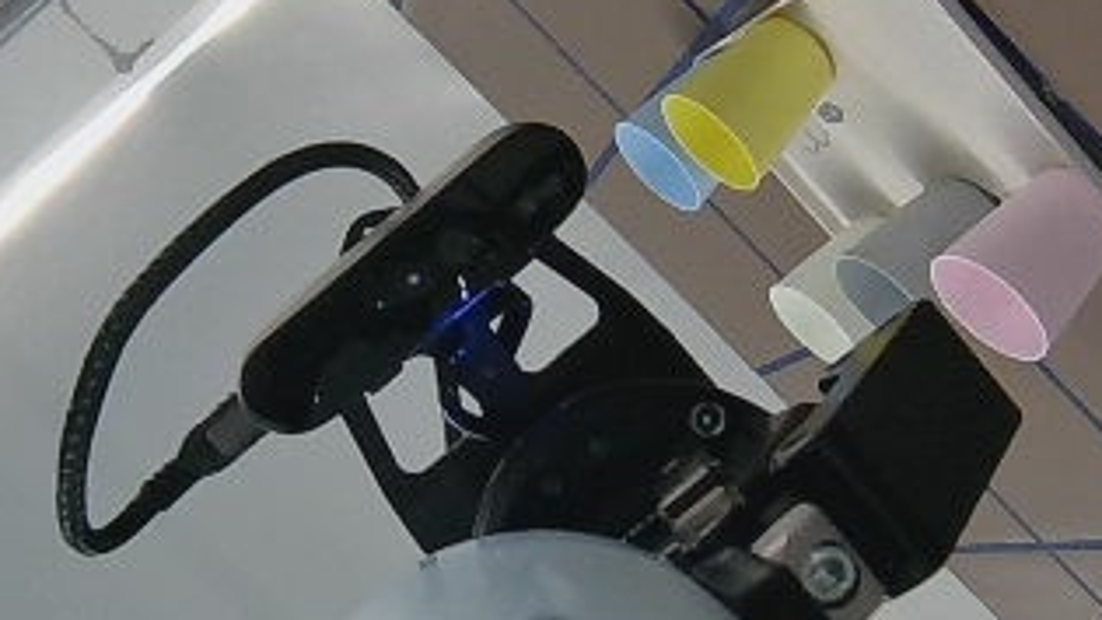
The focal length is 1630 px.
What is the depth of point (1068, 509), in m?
1.224
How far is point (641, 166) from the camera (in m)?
1.105
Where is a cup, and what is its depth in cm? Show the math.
Pixel: (743, 99)
Endpoints: (692, 157), (813, 36)
Apparent size = sqrt((813 - 692)**2 + (157 - 36)**2) = 171 px
Actual size ~ 10.0 cm
Depth = focal length * actual size / apparent size = 1630 * 10.0 / 171 = 95.3 cm
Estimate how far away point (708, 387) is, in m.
0.321
